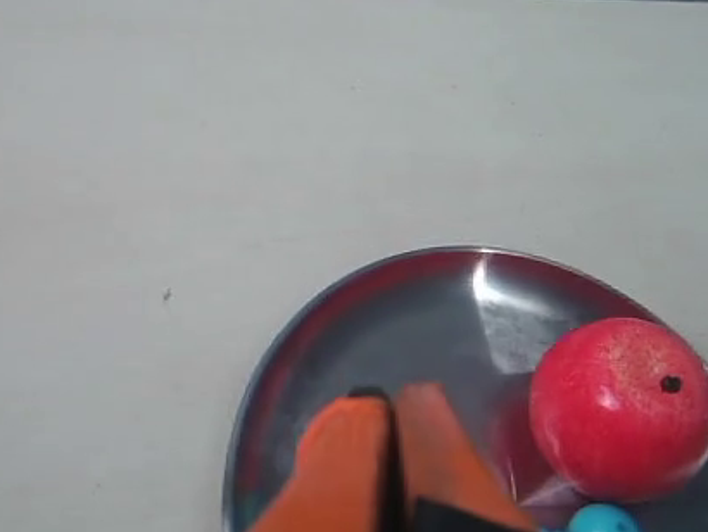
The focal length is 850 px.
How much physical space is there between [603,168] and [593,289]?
117mm

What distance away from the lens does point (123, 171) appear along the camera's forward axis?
45.0 centimetres

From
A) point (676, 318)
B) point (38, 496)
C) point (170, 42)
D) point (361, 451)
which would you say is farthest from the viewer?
point (170, 42)

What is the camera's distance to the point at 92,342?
1.284 ft

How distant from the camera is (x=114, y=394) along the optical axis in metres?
0.379

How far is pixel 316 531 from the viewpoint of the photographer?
0.265 ft

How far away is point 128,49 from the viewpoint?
50.3 centimetres

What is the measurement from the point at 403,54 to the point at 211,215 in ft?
0.610

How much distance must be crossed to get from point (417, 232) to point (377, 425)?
0.365 meters

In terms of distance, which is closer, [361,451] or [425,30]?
[361,451]

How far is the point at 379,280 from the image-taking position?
0.416 m

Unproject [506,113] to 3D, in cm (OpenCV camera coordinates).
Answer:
(9.7, -9.7, 53.5)

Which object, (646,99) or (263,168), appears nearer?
(263,168)

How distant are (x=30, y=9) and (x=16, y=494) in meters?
0.293

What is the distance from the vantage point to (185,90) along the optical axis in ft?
1.614

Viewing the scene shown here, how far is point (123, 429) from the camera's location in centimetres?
37.1

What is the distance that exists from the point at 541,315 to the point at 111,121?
25.3 cm

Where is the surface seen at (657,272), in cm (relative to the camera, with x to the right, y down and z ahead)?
(17.2, 0.3, 47.9)

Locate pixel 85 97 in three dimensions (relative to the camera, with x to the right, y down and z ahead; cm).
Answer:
(-14.8, -9.3, 47.4)

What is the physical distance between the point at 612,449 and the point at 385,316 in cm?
12.3

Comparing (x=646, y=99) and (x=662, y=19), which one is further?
(x=662, y=19)

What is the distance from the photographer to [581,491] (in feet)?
1.216

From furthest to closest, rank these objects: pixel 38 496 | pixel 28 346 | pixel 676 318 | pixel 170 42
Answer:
pixel 170 42, pixel 676 318, pixel 28 346, pixel 38 496
